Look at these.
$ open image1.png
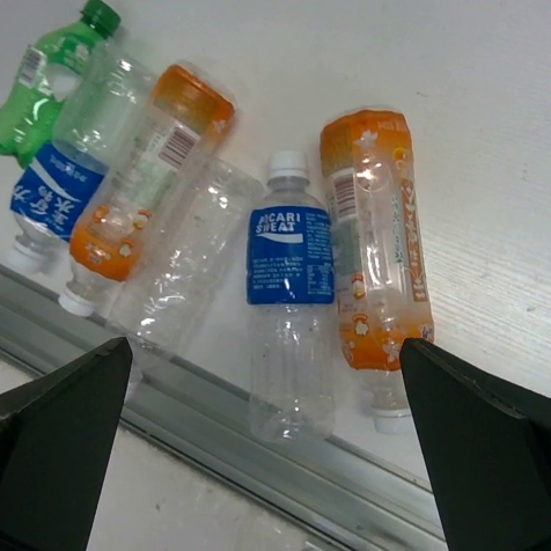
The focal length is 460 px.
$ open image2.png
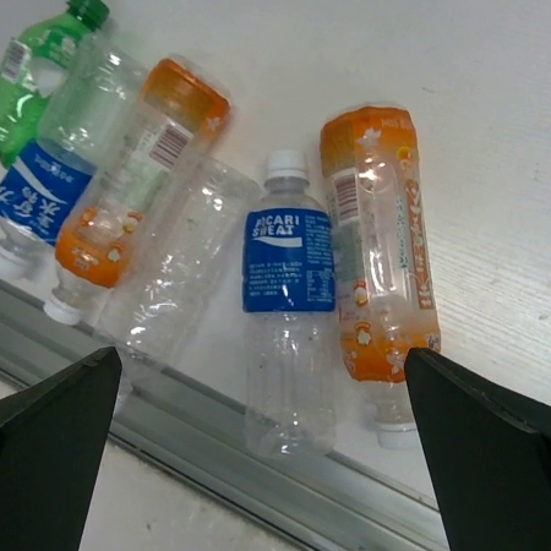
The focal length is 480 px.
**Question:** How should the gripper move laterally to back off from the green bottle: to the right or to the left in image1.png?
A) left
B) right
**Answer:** B

